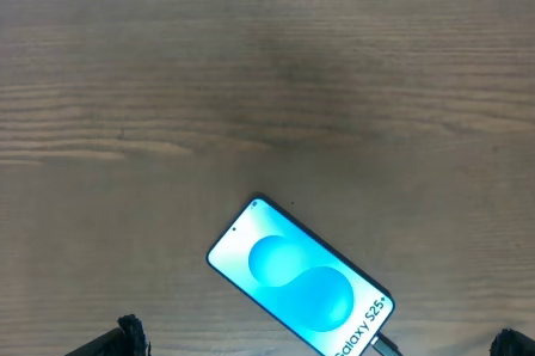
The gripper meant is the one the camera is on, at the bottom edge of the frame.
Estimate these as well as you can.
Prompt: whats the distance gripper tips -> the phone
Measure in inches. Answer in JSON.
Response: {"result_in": 9.4}

